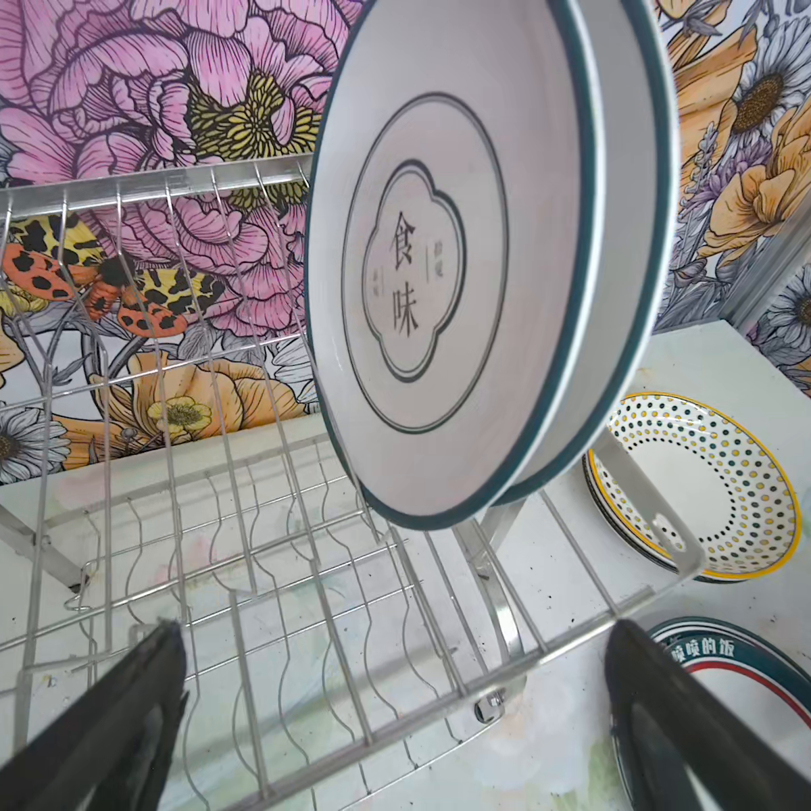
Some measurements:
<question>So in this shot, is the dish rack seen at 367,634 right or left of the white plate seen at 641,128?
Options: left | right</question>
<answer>left</answer>
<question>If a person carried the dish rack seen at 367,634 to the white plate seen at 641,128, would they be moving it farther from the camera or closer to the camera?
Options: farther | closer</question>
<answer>closer</answer>
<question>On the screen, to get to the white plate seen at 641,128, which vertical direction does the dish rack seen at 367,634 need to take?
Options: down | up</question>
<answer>up</answer>
